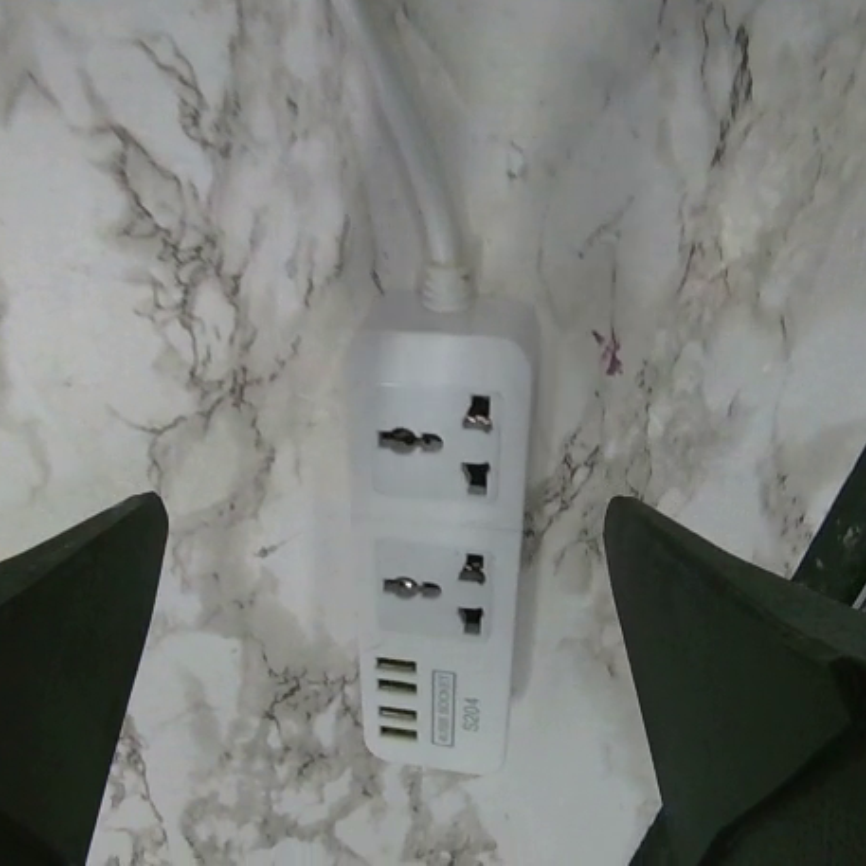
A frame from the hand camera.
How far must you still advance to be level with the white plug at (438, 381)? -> Approximately 4.7 cm.
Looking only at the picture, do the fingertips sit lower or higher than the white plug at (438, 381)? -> In the picture, the fingertips appear lower than the white plug at (438, 381).
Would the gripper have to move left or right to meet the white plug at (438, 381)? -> Right, that's it.
